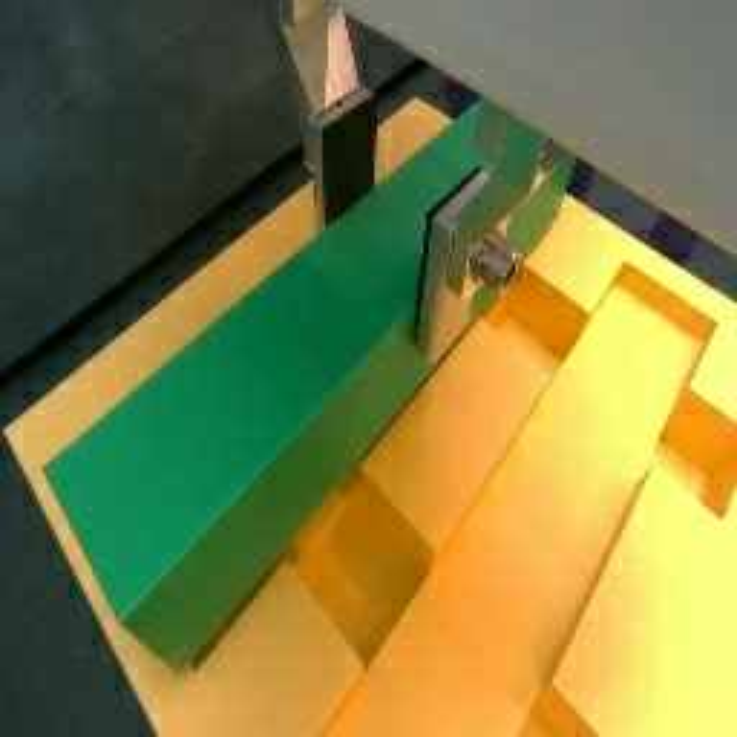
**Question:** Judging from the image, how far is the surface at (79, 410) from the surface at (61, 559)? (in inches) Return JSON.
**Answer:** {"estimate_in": 2.5}

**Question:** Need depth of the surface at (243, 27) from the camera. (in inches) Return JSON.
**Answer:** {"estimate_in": 11.4}

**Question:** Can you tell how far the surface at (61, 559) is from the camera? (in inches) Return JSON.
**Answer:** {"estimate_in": 7.5}

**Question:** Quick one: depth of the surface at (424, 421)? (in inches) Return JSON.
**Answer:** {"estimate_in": 6.3}

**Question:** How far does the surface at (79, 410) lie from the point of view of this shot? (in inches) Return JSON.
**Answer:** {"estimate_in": 6.4}

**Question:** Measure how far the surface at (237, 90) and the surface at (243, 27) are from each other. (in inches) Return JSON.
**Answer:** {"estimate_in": 1.2}

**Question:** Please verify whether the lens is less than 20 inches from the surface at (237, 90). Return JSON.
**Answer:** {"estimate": true}

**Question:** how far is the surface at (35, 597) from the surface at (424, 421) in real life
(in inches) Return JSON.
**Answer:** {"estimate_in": 6.6}

